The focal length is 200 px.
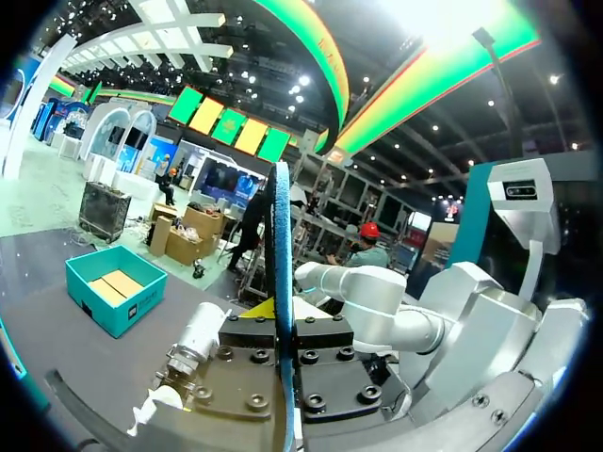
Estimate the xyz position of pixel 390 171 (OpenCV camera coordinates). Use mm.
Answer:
(3657, -2033, 6792)

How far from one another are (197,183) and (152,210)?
3204 mm

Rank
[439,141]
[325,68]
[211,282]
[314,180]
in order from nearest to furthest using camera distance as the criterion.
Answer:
[314,180], [211,282], [325,68], [439,141]

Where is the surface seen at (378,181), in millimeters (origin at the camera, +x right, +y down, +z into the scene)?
(3105, -1630, 6822)

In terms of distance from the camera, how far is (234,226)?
4.15m

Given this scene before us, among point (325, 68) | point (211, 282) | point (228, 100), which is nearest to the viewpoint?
point (211, 282)

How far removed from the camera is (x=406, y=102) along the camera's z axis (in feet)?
11.24

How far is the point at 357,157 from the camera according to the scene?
6858 mm

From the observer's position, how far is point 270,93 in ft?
18.31

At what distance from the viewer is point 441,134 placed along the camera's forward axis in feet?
13.51

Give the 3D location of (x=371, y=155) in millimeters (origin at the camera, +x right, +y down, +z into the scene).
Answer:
(2868, -2579, 6716)

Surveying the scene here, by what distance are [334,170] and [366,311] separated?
2244 millimetres

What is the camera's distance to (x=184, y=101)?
17.290 feet

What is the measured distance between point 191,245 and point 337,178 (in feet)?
7.33

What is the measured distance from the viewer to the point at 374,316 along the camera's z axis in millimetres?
331

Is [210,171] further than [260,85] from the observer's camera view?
Yes

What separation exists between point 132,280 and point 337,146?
657.2 centimetres

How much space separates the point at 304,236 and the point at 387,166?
601.6 cm

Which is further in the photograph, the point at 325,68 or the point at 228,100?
the point at 228,100

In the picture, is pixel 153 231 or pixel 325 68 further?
pixel 325 68

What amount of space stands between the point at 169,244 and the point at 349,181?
2.73m

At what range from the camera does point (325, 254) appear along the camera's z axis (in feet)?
8.54

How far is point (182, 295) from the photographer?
846 millimetres
